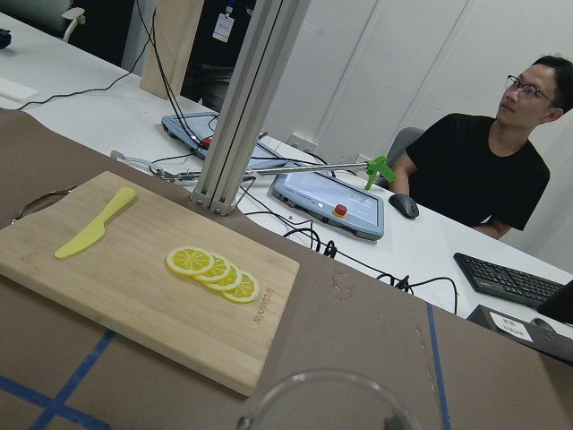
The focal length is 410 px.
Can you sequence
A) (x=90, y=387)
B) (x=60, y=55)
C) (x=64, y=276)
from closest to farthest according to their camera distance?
(x=90, y=387)
(x=64, y=276)
(x=60, y=55)

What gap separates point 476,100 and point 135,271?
2.320 metres

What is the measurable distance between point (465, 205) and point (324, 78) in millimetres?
1224

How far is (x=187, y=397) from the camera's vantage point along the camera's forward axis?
1.326 feet

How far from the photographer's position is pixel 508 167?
1486 mm

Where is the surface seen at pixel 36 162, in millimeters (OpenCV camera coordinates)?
(-372, -76, 612)

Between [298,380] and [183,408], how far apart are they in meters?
0.133

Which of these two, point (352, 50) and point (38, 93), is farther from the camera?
point (352, 50)

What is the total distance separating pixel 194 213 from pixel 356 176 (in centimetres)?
80.8

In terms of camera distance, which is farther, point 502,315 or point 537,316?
point 537,316

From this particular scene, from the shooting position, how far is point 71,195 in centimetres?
55.3

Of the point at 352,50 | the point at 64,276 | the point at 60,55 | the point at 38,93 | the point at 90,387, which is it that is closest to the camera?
the point at 90,387

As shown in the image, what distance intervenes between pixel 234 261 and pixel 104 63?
42.26 inches

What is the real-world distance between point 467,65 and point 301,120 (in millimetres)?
972

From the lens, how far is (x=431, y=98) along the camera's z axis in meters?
2.357

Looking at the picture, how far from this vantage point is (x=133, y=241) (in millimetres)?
528

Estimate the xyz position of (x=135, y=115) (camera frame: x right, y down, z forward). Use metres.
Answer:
(-0.406, -0.263, 1.107)

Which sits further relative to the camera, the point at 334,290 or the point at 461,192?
the point at 461,192

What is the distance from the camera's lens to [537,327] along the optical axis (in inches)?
33.53

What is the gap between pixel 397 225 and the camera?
1162 millimetres

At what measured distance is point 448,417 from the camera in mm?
511

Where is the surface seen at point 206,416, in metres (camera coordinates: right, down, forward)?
(-0.078, 0.194, 0.397)

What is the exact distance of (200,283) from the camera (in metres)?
0.512
